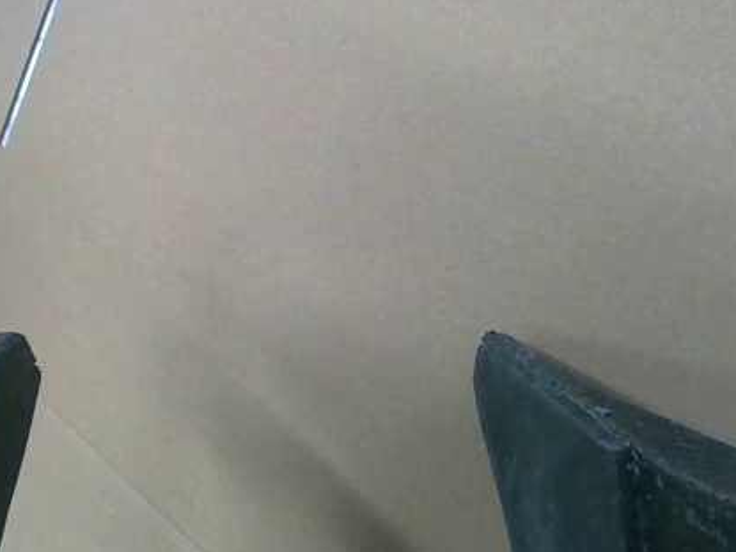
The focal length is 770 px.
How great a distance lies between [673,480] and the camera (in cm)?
8.1

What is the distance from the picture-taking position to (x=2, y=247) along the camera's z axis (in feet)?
0.801

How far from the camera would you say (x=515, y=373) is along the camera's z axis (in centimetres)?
12.8

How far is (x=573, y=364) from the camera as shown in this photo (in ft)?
0.496

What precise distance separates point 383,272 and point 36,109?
144mm

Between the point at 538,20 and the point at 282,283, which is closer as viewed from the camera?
the point at 538,20

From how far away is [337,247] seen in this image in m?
0.179

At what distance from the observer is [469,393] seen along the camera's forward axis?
0.160 meters

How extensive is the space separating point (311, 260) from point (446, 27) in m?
0.061

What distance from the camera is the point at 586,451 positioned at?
0.100 meters

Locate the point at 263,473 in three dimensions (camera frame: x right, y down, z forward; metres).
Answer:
(-0.025, 0.047, 0.183)

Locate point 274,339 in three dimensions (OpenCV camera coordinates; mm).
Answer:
(-23, 15, 186)

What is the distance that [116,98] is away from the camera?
223 mm

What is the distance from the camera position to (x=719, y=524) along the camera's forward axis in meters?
0.071

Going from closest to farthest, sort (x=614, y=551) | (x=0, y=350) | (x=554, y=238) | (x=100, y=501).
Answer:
(x=614, y=551), (x=0, y=350), (x=554, y=238), (x=100, y=501)

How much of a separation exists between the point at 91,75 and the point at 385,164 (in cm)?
11.2

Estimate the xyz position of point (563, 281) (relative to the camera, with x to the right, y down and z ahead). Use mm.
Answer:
(37, 1, 154)

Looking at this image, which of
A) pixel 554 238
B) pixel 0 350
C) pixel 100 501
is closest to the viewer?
pixel 0 350

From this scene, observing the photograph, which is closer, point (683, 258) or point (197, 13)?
point (683, 258)

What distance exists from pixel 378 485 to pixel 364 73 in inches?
3.68

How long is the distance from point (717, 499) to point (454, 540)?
9.3cm

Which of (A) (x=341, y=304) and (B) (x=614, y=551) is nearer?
(B) (x=614, y=551)

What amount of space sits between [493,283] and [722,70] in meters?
0.056
